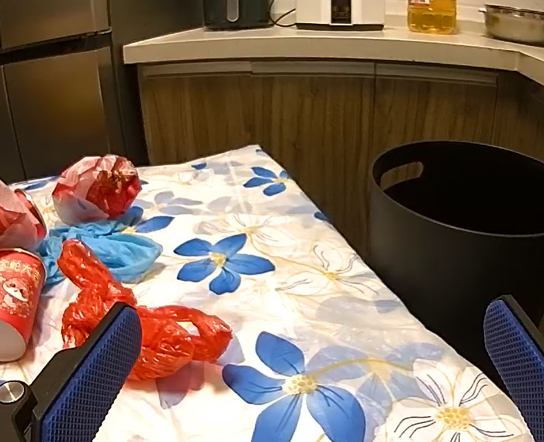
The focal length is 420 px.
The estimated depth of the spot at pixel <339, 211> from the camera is 1088 mm.
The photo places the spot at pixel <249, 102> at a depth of 992 mm.
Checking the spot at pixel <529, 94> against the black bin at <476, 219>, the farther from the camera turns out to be the spot at pixel <529, 94>.
